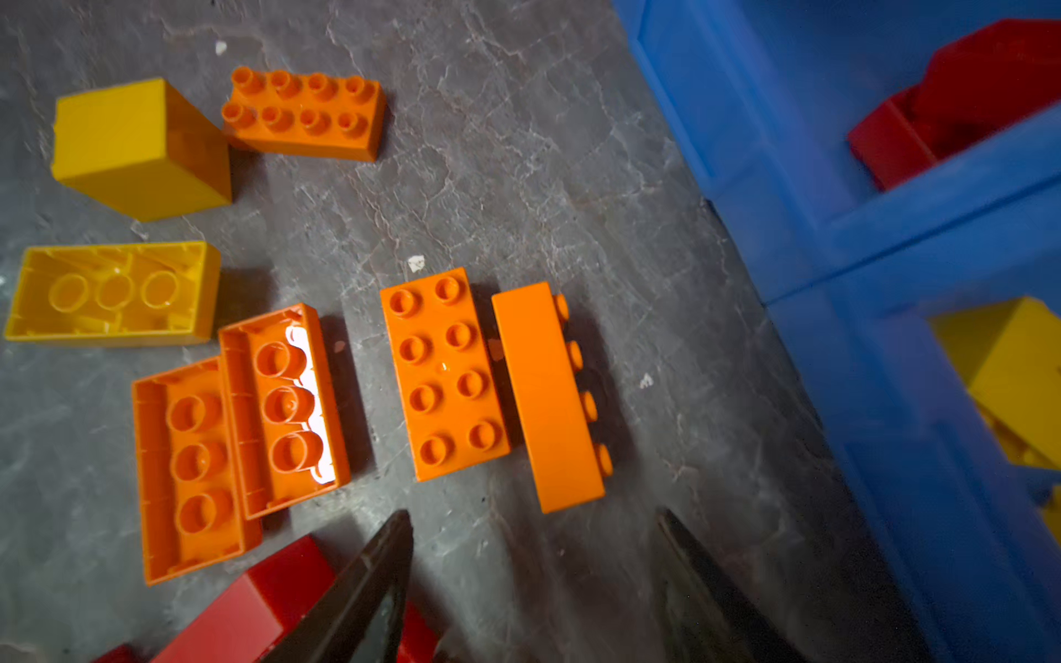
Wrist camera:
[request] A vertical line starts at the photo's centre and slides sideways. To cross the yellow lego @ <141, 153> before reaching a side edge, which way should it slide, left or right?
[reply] left
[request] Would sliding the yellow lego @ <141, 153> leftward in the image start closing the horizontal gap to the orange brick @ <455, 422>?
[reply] no
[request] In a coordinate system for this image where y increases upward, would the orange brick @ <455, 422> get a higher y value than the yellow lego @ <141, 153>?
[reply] no
